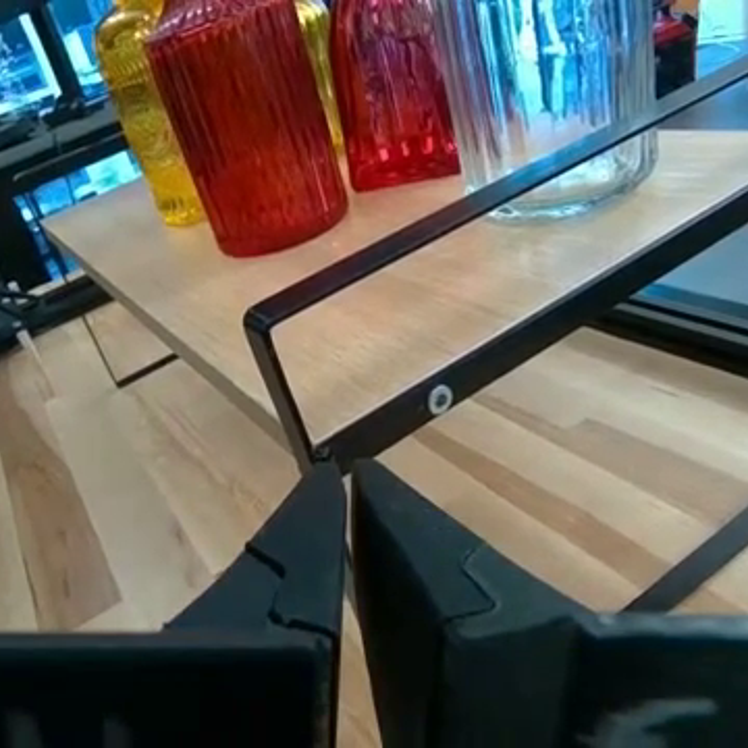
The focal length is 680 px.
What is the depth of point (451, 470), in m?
0.352
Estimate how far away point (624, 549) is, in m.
0.280
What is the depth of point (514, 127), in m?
0.209
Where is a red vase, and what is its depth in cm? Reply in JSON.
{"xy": [227, 50], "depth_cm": 24.4}
